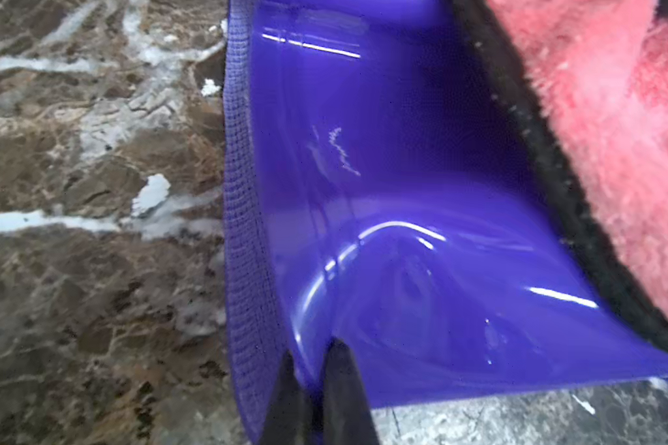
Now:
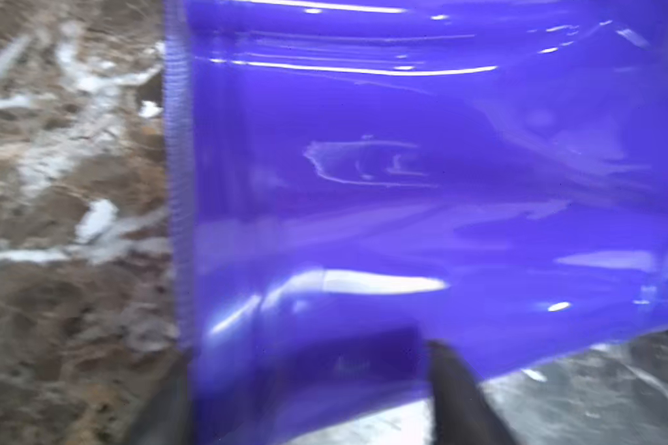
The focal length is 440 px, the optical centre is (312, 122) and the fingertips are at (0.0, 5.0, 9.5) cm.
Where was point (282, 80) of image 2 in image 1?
[338, 66]
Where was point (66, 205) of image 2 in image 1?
[121, 176]
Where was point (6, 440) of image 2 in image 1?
[49, 409]
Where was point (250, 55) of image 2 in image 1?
[310, 37]
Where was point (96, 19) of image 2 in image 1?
out of view
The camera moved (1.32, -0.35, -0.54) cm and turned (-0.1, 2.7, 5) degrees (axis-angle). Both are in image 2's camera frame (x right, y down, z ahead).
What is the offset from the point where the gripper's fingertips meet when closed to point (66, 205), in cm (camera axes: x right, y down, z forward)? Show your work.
In image 1: (121, 176)
Lens distortion: small
Without the rotation = (121, 176) rotated by (0.1, -2.7, -5) degrees = (101, 194)
Parallax in x = 101 - 66 = 35 px
Pixels from centre = 101 - 312 = -211 px
Depth = (focal length × move right - pixels from centre × move ahead) / parallax = (440 × 1.32 - (-211) × (-0.54)) / 35 = (580.8 - 113.94) / 35 = 466.86 / 35 = 13.3 cm
Right of the camera ≈ -7.5 cm
Down from the camera ≈ 2.3 cm
From the fingertips = (right, down, depth) - fingertips = (-7.5, 2.3, 13.3) - (0.0, 5.0, 9.5) = (-7.5, -2.7, 3.8) cm
Between the fingers? no
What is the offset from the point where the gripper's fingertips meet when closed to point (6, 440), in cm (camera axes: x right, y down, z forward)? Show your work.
In image 1: (49, 409)
Lens distortion: small
Without the rotation = (49, 409) rotated by (0.1, -2.7, -5) degrees = (47, 439)
Parallax in x = 47 - 6 = 41 px
Pixels from centre = 47 - 312 = -265 px
Depth = (focal length × move right - pixels from centre × move ahead) / parallax = (440 × 1.32 - (-265) × (-0.54)) / 41 = (580.8 - 143.1) / 41 = 437.7 / 41 = 10.7 cm
Right of the camera ≈ -7.5 cm
Down from the camera ≈ 7.3 cm
From the fingertips = (right, down, depth) - fingertips = (-7.5, 7.3, 10.7) - (0.0, 5.0, 9.5) = (-7.5, 2.3, 1.2) cm
Between the fingers? no
